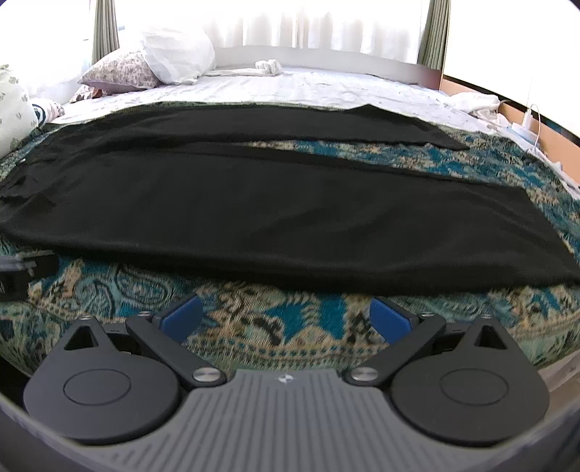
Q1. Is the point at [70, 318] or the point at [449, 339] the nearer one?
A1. the point at [449, 339]

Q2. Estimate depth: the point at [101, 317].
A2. Roughly 14.7 cm from the viewpoint.

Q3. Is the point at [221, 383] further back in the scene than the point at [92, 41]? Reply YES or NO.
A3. NO

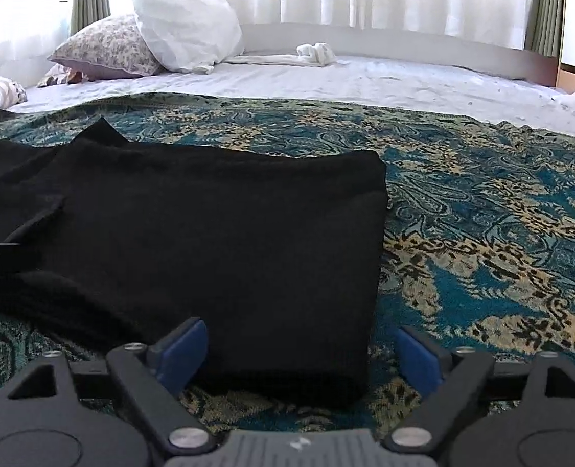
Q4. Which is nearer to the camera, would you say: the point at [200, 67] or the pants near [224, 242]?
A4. The pants near [224, 242] sits closer.

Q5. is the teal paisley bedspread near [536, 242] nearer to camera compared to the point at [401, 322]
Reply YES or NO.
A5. NO

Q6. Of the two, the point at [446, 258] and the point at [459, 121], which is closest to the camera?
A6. Should be the point at [446, 258].

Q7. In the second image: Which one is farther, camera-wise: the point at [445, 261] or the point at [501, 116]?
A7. Looks like the point at [501, 116].

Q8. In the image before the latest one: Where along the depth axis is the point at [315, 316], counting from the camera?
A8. Around 16.4 cm.

